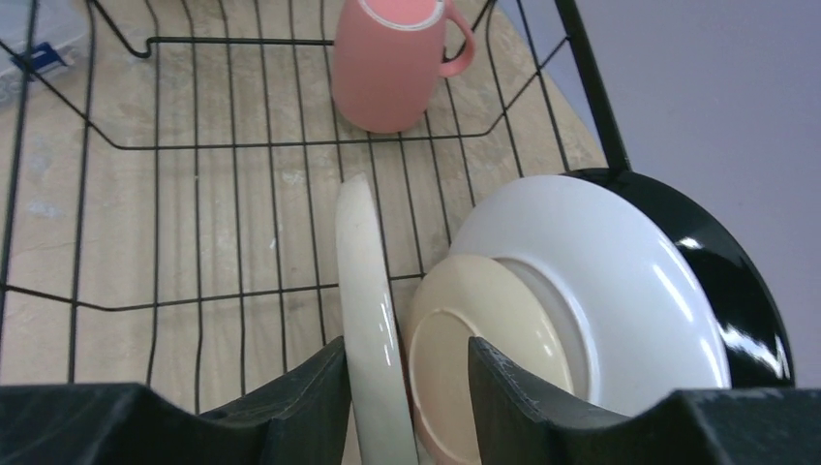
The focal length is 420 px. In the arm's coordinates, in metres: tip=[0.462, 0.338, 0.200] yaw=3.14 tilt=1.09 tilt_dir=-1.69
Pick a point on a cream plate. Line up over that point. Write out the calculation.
Cream plate: at (474, 300)
Where the gripper would land: (359, 366)
Gap right in the picture ≈ 0.047 m
Gap up in the picture ≈ 0.027 m
Picture right, in the arm's axes = (cos(yaw), sin(yaw)) = (cos(3.14), sin(3.14)) = (-1.000, 0.002)
Picture up, in the arm's axes = (-sin(yaw), cos(yaw)) = (-0.002, -1.000)
Move = gap right × picture right + gap up × picture up = 0.047 × (-1.000, 0.002) + 0.027 × (-0.002, -1.000) = (-0.047, -0.027) m
New position = tip + move = (0.462, 0.338) + (-0.047, -0.027) = (0.415, 0.311) m
Distance to move = √((-0.047)² + (-0.027)²) = 0.054 m
Lined up before the move (within 0.02 m)? 0.054 ≥ 0.02, so no
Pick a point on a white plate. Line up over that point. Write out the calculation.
White plate: at (605, 271)
Where the gripper would land: (359, 366)
Gap right in the picture ≈ 0.090 m
Gap up in the picture ≈ 0.032 m
Picture right, in the arm's axes = (cos(yaw), sin(yaw)) = (cos(3.14), sin(3.14)) = (-1.000, 0.002)
Picture up, in the arm's axes = (-sin(yaw), cos(yaw)) = (-0.002, -1.000)
Move = gap right × picture right + gap up × picture up = 0.090 × (-1.000, 0.002) + 0.032 × (-0.002, -1.000) = (-0.090, -0.032) m
New position = tip + move = (0.462, 0.338) + (-0.090, -0.032) = (0.372, 0.306) m
Distance to move = √((-0.090)² + (-0.032)²) = 0.096 m
Lined up before the move (within 0.02 m)? 0.096 ≥ 0.02, so no
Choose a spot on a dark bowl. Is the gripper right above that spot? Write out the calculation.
Dark bowl: at (750, 325)
Where the gripper would land: (359, 366)
Gap right in the picture ≈ 0.134 m
Gap up in the picture ≈ 0.006 m
Picture right, in the arm's axes = (cos(yaw), sin(yaw)) = (cos(3.14), sin(3.14)) = (-1.000, 0.002)
Picture up, in the arm's axes = (-sin(yaw), cos(yaw)) = (-0.002, -1.000)
Move = gap right × picture right + gap up × picture up = 0.134 × (-1.000, 0.002) + 0.006 × (-0.002, -1.000) = (-0.134, -0.006) m
New position = tip + move = (0.462, 0.338) + (-0.134, -0.006) = (0.328, 0.332) m
Distance to move = √((-0.134)² + (-0.006)²) = 0.134 m
Lined up (within 0.02 m)? 0.134 ≥ 0.02, so no
